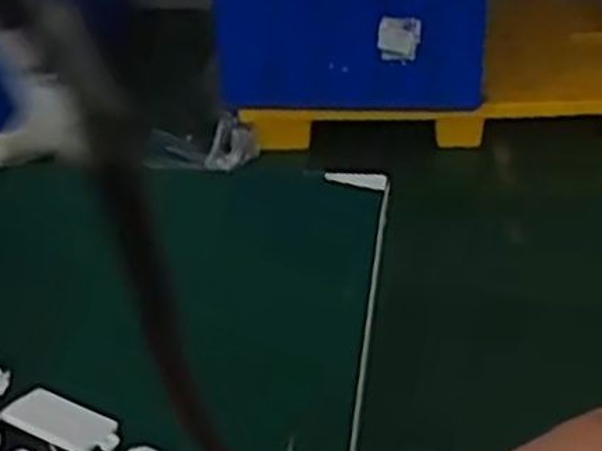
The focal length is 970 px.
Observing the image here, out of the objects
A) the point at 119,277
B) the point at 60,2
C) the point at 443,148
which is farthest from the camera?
the point at 443,148

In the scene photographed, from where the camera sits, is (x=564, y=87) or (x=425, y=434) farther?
(x=564, y=87)

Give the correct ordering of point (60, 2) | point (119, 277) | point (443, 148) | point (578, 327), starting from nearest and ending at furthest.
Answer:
point (119, 277) → point (578, 327) → point (60, 2) → point (443, 148)

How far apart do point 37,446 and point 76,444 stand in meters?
0.02

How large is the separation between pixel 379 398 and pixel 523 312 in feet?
1.11

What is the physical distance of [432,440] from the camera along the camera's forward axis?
2.03m

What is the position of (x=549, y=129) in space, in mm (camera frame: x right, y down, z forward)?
(600, -232, 2298)

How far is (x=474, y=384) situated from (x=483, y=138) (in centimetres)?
64.4

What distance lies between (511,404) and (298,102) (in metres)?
0.85

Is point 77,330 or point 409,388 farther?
point 409,388

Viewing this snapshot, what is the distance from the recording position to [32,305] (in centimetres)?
106.2

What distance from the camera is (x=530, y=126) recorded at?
229.6 centimetres

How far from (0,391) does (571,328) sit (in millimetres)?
1525

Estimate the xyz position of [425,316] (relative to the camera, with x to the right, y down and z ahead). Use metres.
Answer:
(0.244, 0.178, 1.893)

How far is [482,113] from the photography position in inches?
89.10

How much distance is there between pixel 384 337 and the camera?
1.89 metres

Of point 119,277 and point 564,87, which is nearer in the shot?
point 119,277

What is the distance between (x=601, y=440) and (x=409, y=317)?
5.080ft

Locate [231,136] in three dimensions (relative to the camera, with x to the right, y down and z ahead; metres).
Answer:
(-0.163, -0.209, 2.260)

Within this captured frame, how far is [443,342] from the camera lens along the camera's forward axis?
1.93 m

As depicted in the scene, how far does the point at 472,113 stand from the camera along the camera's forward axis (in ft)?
7.43

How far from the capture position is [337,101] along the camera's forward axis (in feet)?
7.49

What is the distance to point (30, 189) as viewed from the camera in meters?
0.99
